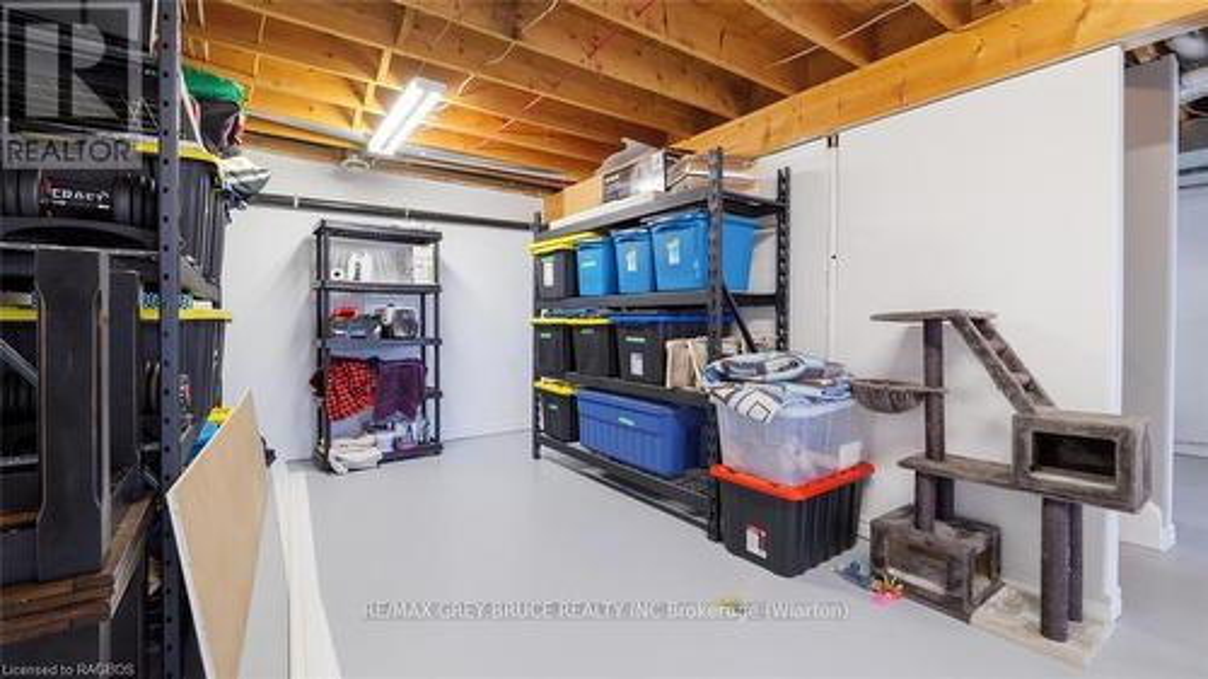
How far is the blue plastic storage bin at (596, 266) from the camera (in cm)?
349.2
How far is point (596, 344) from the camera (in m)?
3.461
